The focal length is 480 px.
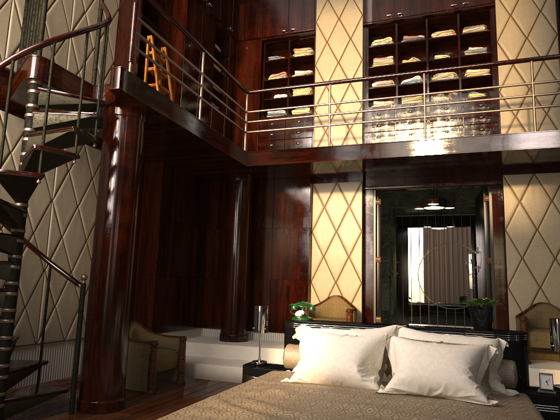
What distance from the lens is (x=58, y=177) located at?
417 cm

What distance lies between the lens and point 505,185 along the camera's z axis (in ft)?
16.8

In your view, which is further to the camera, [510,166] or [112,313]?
[510,166]

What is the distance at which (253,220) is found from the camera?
19.5ft

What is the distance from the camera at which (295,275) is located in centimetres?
564

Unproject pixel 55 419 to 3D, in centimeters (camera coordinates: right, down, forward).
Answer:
(-145, 136, 314)

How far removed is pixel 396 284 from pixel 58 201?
4872 mm

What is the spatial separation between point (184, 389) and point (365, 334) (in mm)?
1987

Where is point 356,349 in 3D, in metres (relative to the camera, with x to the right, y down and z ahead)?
(0.40, 0.73, 2.53)

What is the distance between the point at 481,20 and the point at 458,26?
39 centimetres

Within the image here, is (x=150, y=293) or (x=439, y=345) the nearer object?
(x=439, y=345)

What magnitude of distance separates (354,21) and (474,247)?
353 centimetres

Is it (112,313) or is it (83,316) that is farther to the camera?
(83,316)

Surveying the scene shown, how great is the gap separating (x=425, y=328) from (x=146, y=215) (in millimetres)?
3255

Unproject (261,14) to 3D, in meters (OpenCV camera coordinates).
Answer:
(-0.25, -2.63, 6.54)

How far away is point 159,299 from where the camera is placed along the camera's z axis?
16.8 ft

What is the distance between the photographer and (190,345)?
5.25 metres

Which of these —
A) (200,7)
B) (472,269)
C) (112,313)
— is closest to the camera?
(112,313)

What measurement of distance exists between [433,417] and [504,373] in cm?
103

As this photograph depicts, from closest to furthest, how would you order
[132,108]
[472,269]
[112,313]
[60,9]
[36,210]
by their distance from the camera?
[112,313], [132,108], [36,210], [60,9], [472,269]

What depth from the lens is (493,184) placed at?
529 cm

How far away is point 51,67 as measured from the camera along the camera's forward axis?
294 cm

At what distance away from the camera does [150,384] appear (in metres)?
3.95
